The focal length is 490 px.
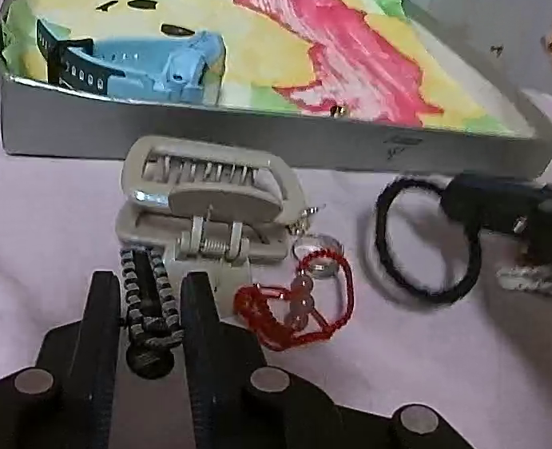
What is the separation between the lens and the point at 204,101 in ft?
0.676

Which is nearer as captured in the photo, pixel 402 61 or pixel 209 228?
pixel 209 228

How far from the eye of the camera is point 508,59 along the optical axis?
1.288 m

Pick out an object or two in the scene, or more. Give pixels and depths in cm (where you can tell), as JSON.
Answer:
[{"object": "black-and-white striped bracelet", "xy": [144, 312]}, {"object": "grey tray", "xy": [290, 129], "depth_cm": 20.7}, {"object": "red bead bracelet", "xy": [298, 300]}]

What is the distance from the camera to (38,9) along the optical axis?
0.865 ft

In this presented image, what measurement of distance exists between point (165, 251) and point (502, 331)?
0.513 ft

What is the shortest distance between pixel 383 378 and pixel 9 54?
0.604ft

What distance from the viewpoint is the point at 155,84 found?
18.4 cm

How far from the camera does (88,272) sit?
0.156 m

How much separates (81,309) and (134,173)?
0.047 metres

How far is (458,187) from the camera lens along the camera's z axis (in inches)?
7.79

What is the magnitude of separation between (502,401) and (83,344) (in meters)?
0.170

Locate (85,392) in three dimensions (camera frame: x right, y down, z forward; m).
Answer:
(-0.029, 0.028, 0.072)

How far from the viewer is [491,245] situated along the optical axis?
0.251m

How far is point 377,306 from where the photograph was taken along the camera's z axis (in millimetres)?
192

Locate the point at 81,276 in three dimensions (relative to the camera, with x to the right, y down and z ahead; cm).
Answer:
(-6.4, 1.8, 15.3)

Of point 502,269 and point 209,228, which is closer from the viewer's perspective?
point 209,228

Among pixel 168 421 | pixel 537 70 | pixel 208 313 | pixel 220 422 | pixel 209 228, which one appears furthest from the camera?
pixel 537 70
